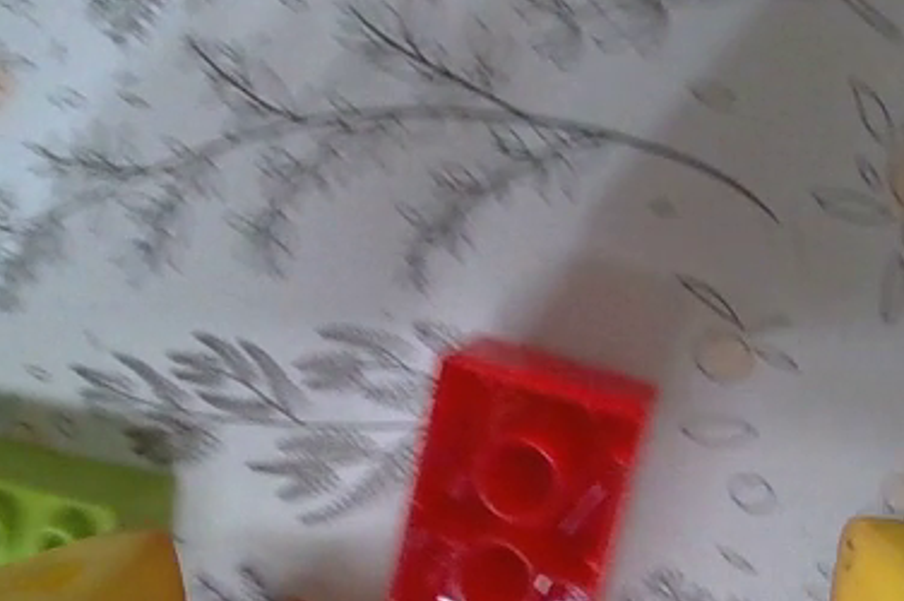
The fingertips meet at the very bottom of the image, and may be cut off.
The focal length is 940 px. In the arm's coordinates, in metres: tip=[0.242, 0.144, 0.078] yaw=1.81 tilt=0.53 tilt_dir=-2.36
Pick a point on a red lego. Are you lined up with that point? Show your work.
Red lego: pixel (503, 554)
Going straight down, the gripper lands at: (592, 466)
Gap right in the picture ≈ -0.014 m
Gap up in the picture ≈ -0.014 m
Picture right, in the arm's axes = (cos(yaw), sin(yaw)) = (cos(1.81), sin(1.81)) = (-0.237, 0.972)
Picture up, in the arm's axes = (-sin(yaw), cos(yaw)) = (-0.972, -0.237)
Move = gap right × picture right + gap up × picture up = -0.014 × (-0.237, 0.972) + (-0.014) × (-0.972, -0.237) = (0.017, -0.010) m
Goal = tip + move = (0.242, 0.144) + (0.017, -0.010) = (0.259, 0.134) m
Distance to move = √(0.017² + (-0.010)²) = 0.01972 m
Lined up (within 0.02 m)? 0.01972 < 0.02, so yes
